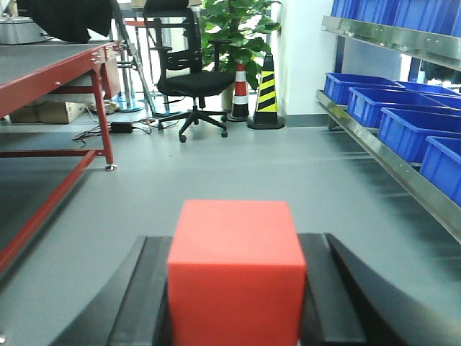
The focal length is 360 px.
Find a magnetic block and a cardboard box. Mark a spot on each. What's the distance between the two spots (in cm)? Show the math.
Magnetic block: pixel (238, 263), depth ~ 8.3 cm
Cardboard box: pixel (40, 111), depth ~ 342.3 cm
Gap in the image plane ~ 187.7 cm
Depth gap = 342.3 - 8.3 = 334.0 cm
Straight-line distance = sqrt(gap in the image plane**2 + depth gap**2) = sqrt(187.7**2 + 334.0**2) = 383.1 cm
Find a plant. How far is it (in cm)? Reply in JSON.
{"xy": [240, 21], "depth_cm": 332.0}
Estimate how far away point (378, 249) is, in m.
1.624
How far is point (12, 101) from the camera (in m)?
1.294
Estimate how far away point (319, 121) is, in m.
3.144
